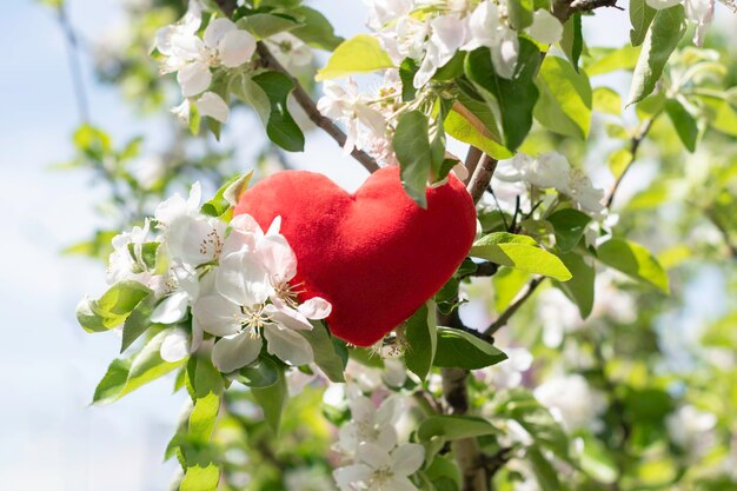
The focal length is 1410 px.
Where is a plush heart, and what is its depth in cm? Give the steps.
Pixel: (366, 245)
Edges: (234, 212), (456, 266)
Apparent size = √((456 - 234)² + (266 - 212)²) = 228 px
Physical size ≈ 9.2 cm
Distance = focal length × physical size / apparent size = 1410 × 9.2 / 228 = 56.9 cm
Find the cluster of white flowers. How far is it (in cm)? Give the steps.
Pixel: (218, 285)
Edges: (131, 231), (312, 353)
Apparent size = √((312 - 131)² + (353 - 231)²) = 218 px
Physical size ≈ 8.7 cm
Distance = focal length × physical size / apparent size = 1410 × 8.7 / 218 = 56.3 cm
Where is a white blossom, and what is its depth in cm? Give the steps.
Pixel: (257, 300)
Edges: (249, 216), (254, 359)
Apparent size = √((254 - 249)² + (359 - 216)²) = 143 px
Physical size ≈ 5.7 cm
Distance = focal length × physical size / apparent size = 1410 × 5.7 / 143 = 56.2 cm
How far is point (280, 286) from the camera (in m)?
0.560
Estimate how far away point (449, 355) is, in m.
0.597
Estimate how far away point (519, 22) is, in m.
0.530
